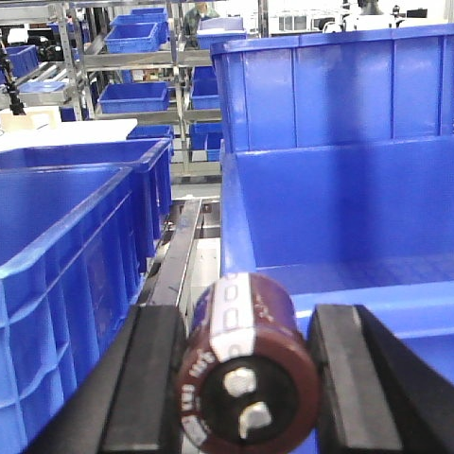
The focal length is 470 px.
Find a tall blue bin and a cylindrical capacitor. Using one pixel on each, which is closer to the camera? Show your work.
Tall blue bin: pixel (337, 89), depth ~ 62.5 cm
Cylindrical capacitor: pixel (249, 378), depth ~ 9.4 cm
Comparison: 9.4 < 62.5
Closer: cylindrical capacitor
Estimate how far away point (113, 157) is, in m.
0.980
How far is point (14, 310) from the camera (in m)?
0.260
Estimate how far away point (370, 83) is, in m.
0.627
